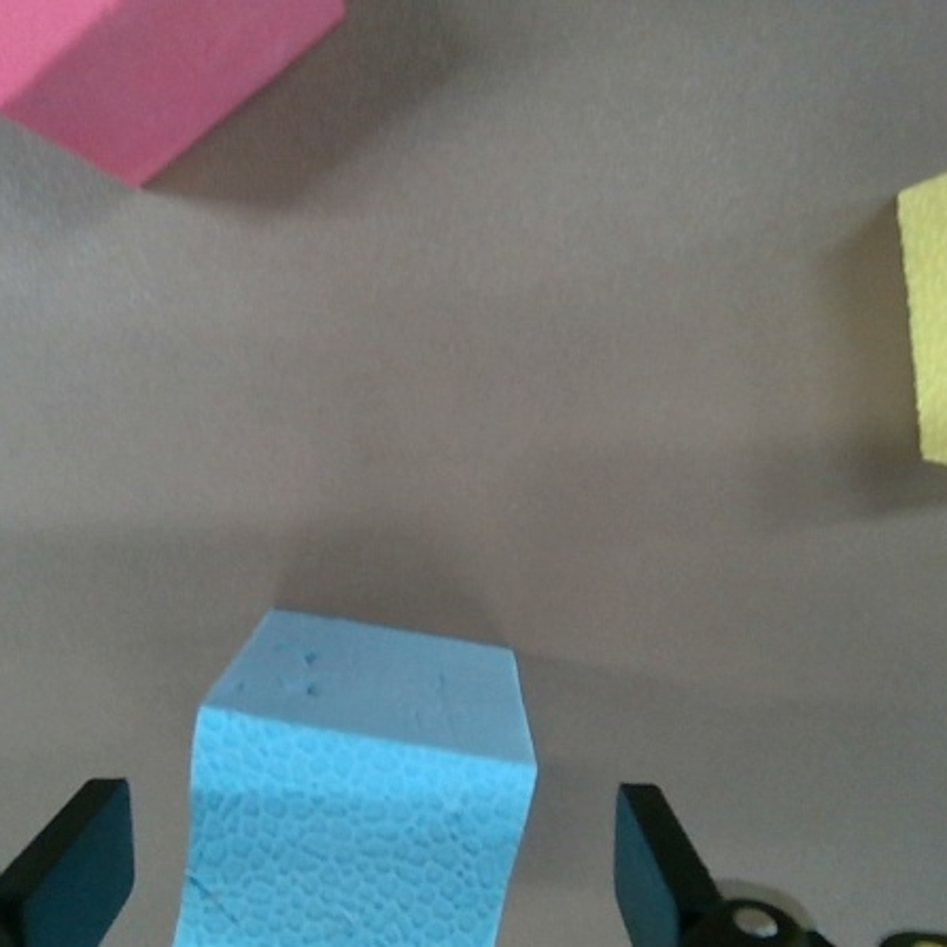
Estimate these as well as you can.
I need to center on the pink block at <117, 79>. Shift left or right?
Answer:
left
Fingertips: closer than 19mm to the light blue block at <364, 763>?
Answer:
no
